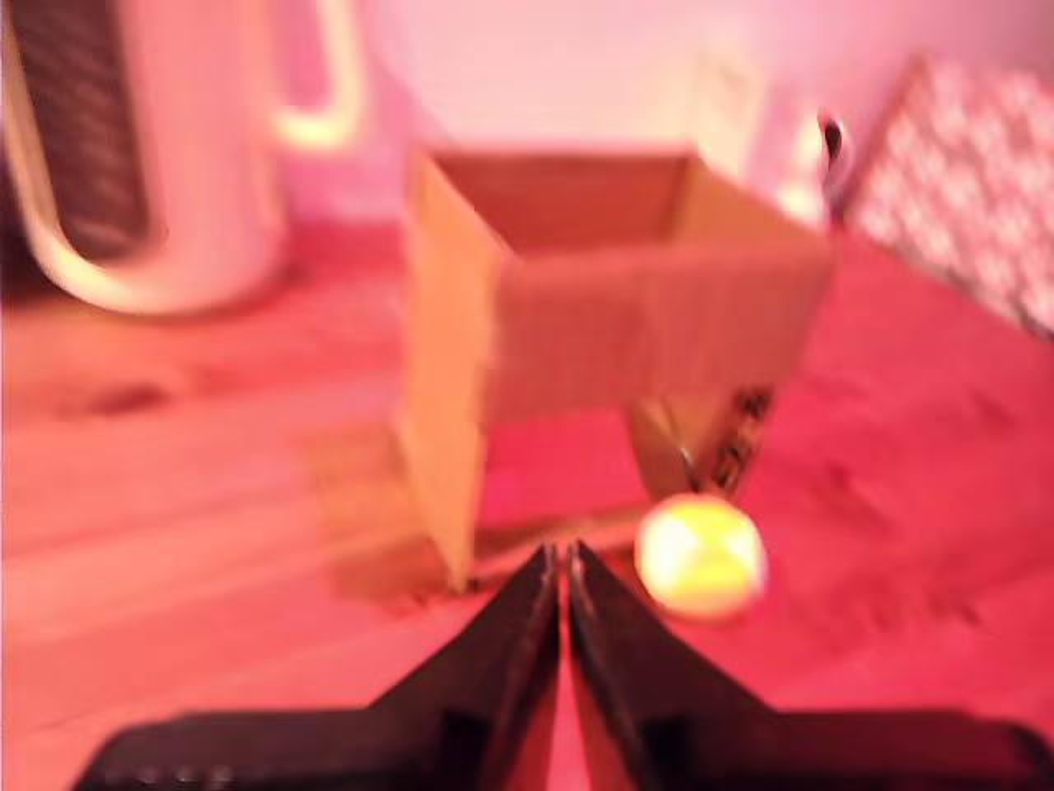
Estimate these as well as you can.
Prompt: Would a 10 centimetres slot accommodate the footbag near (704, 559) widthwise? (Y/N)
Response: Y

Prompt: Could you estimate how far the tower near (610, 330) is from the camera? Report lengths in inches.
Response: roughly 11.0 inches

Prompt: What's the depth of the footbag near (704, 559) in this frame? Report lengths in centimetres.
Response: roughly 34.0 centimetres

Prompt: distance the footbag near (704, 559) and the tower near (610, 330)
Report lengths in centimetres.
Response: roughly 12.5 centimetres

